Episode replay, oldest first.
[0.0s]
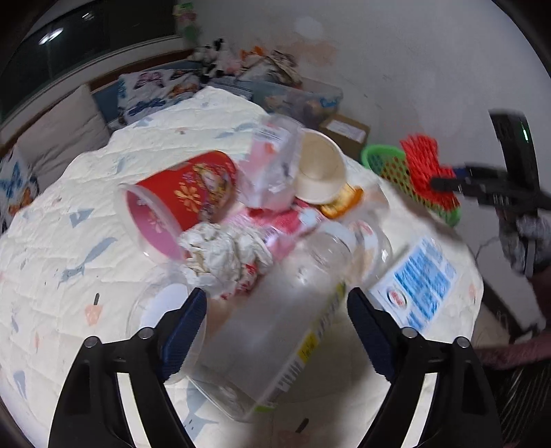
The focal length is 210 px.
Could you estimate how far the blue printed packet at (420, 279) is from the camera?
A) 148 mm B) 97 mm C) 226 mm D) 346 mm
A
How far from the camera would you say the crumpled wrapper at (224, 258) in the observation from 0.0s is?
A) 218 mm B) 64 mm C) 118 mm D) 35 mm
C
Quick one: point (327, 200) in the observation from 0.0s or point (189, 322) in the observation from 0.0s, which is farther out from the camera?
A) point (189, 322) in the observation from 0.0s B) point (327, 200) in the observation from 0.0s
B
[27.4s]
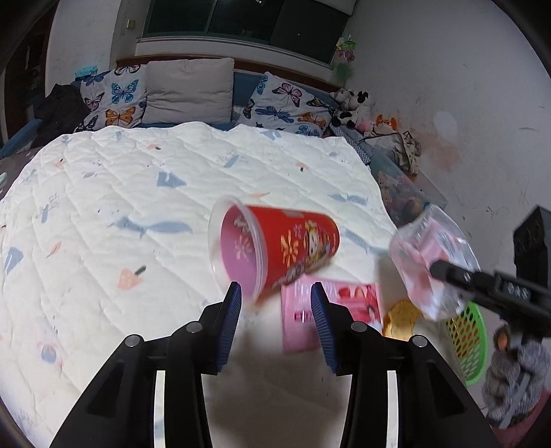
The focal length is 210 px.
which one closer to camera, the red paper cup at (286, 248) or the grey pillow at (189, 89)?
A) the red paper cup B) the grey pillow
A
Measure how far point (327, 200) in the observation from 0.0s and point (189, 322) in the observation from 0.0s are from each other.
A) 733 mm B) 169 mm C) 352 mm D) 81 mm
B
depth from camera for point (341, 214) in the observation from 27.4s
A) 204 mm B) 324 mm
B
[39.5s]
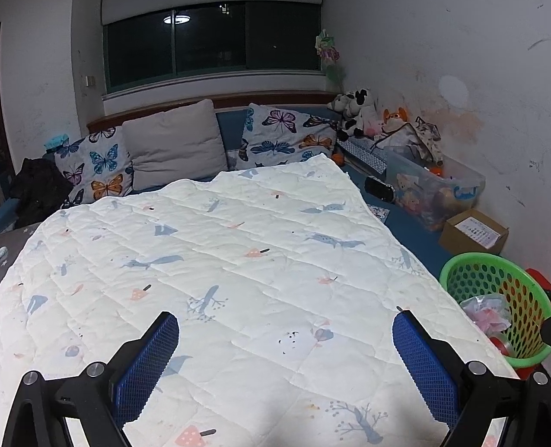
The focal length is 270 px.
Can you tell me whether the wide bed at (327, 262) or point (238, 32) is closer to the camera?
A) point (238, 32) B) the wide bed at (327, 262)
B
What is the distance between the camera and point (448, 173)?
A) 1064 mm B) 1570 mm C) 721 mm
A
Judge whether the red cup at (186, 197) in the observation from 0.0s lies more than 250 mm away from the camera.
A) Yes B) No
B
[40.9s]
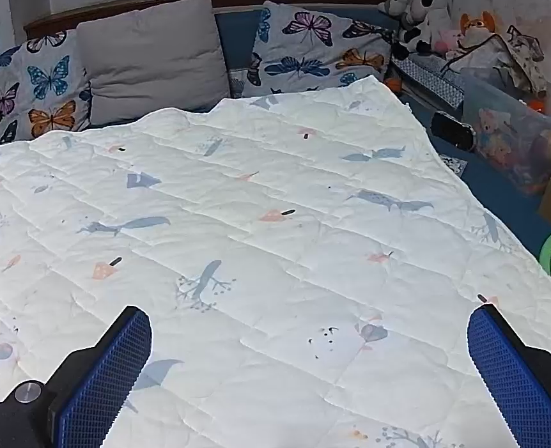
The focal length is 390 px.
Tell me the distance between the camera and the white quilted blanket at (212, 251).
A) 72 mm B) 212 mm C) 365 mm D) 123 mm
C
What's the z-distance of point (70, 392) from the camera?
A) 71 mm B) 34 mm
A
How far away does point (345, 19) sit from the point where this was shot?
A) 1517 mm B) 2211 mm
A
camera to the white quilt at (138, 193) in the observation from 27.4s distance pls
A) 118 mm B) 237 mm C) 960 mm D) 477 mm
B
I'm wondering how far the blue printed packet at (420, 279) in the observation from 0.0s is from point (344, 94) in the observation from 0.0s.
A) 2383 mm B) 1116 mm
B
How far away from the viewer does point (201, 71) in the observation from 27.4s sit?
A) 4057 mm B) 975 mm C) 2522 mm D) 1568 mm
B
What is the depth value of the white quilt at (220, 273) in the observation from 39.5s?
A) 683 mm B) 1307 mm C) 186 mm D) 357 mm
D
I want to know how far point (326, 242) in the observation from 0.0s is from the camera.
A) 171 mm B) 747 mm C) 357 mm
A
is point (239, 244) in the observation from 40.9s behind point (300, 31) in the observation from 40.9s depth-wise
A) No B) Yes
A
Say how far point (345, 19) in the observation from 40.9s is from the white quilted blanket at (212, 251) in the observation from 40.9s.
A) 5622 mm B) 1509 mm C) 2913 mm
B
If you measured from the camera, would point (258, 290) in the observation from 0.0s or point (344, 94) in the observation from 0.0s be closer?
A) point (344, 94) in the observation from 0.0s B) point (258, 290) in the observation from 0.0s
B
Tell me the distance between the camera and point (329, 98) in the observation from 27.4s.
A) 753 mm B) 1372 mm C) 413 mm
B
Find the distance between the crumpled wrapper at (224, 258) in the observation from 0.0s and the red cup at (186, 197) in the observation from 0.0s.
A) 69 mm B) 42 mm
A
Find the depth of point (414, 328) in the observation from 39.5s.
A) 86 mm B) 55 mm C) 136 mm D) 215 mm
A
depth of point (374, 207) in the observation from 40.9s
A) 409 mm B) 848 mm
A
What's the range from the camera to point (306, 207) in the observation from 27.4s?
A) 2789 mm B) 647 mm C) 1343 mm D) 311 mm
D
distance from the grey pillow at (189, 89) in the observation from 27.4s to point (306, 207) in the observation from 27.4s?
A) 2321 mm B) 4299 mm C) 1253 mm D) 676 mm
C
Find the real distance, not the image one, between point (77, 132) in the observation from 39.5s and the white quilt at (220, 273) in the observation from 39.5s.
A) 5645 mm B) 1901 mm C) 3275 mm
B
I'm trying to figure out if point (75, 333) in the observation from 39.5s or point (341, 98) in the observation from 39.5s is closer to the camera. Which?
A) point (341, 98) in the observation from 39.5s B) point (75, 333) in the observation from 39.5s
B
